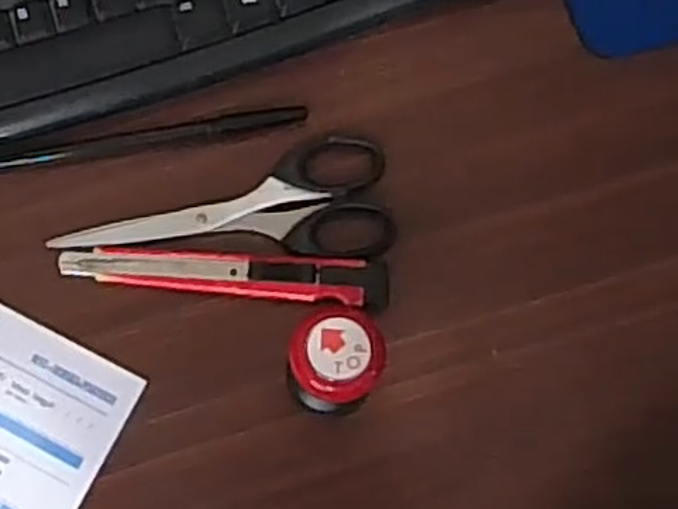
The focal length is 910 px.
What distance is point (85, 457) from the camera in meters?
0.38

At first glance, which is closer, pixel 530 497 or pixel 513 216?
pixel 530 497

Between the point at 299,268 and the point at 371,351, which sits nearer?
the point at 371,351

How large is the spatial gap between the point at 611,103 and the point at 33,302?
285 millimetres

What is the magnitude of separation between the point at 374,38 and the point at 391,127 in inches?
1.64

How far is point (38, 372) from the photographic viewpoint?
0.40 m

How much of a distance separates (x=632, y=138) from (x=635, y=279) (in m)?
0.07

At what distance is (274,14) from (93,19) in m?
0.08

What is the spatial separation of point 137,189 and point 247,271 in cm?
6.6

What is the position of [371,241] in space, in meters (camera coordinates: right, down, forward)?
(0.014, -0.005, 0.416)

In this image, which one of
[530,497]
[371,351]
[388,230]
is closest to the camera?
[371,351]

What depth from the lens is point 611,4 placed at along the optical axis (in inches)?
17.87

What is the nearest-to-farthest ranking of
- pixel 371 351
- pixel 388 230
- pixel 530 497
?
pixel 371 351 < pixel 530 497 < pixel 388 230

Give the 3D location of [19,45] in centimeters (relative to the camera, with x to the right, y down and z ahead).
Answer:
(-14.7, -9.6, 41.5)

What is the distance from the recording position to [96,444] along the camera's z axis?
1.270ft

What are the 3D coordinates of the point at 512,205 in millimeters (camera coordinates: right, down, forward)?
(80, -22, 442)

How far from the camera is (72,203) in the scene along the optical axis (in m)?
0.41

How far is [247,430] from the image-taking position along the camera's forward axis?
0.40 metres

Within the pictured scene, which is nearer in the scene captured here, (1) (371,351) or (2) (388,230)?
(1) (371,351)

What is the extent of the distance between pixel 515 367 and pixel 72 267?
0.20 metres

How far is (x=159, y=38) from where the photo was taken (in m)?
0.42

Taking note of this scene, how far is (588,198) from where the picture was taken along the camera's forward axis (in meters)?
0.44

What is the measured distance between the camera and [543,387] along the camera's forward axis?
0.40 m
